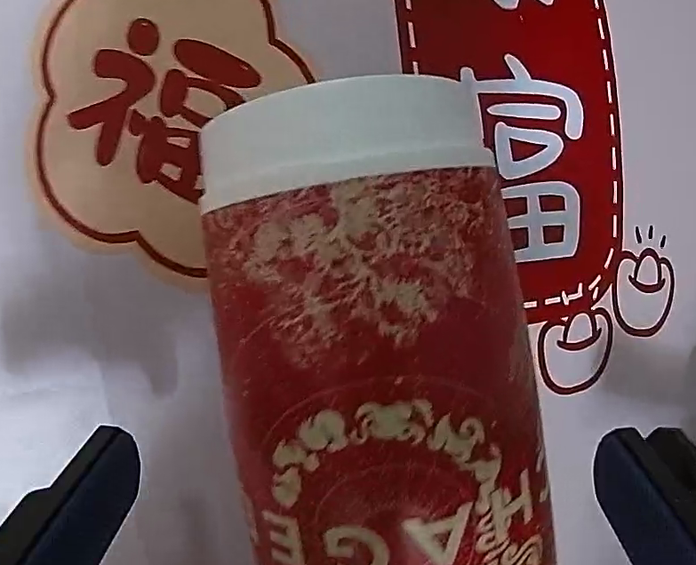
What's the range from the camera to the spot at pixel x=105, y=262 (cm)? About 13.6 centimetres.
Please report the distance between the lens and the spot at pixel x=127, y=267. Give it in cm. Estimated at 13.8 centimetres.
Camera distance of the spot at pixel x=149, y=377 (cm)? Approximately 14.3 centimetres.
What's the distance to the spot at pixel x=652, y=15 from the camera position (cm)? 19.8 centimetres or so.
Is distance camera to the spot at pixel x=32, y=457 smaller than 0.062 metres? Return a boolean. False
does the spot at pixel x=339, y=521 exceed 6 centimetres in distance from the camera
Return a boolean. True
